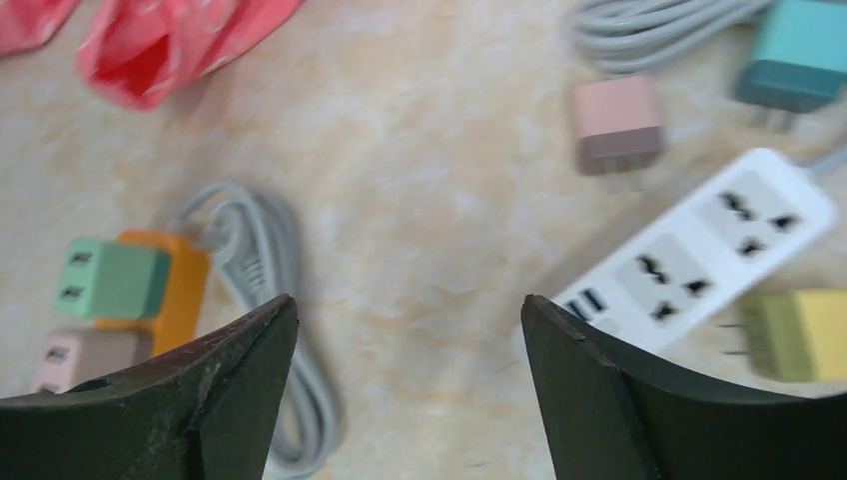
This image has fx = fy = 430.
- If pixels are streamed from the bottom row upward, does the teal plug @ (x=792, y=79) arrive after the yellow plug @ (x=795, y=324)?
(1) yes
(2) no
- (1) yes
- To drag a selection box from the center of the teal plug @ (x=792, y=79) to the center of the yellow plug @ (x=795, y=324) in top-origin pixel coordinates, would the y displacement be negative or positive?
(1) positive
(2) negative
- (1) positive
